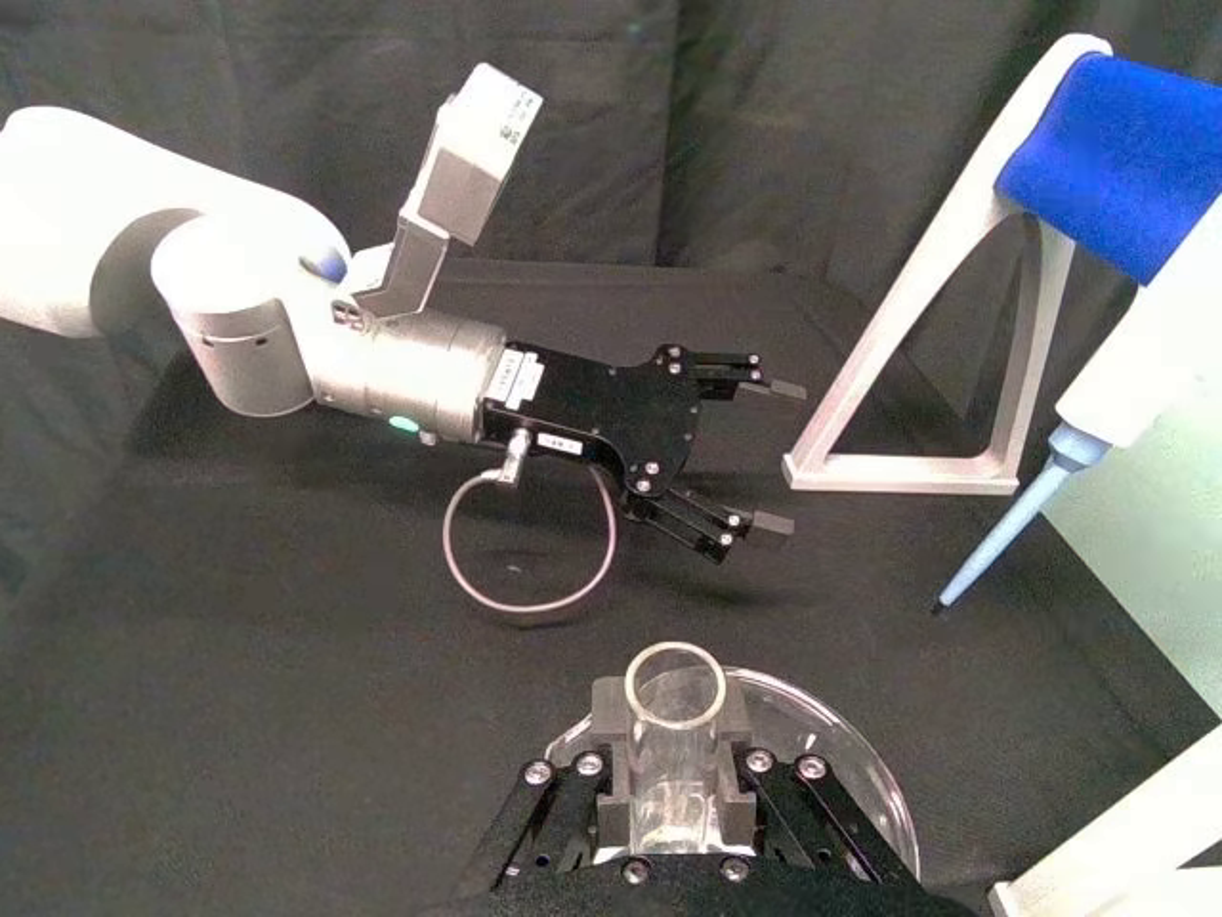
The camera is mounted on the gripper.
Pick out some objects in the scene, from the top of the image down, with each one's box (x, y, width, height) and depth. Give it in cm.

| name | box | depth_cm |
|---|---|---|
| white plastic stand | [783, 34, 328, 461] | 39.7 |
| blue cloth | [997, 53, 225, 232] | 31.5 |

